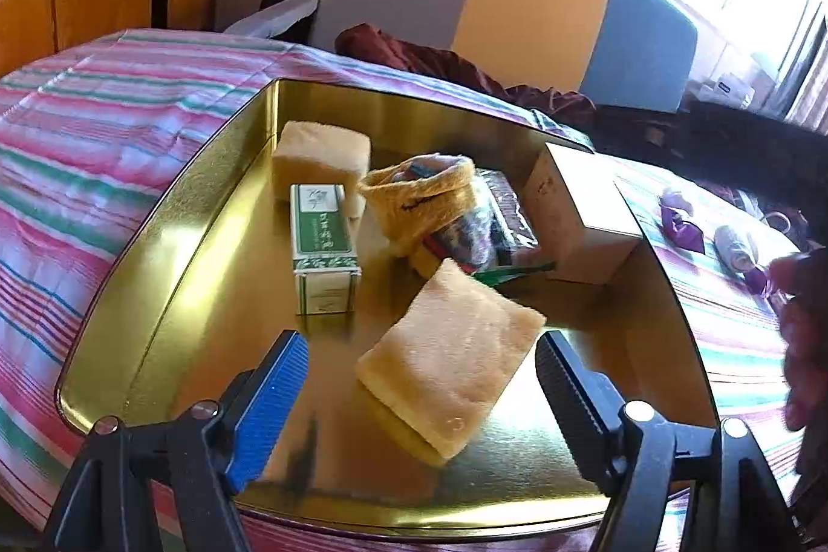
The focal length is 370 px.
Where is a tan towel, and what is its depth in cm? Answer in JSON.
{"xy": [444, 365], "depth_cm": 13.9}
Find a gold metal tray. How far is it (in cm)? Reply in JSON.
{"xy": [198, 297], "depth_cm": 17.0}
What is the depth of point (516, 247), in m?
0.225
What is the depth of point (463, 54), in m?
0.902
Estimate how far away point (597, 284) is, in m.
0.249
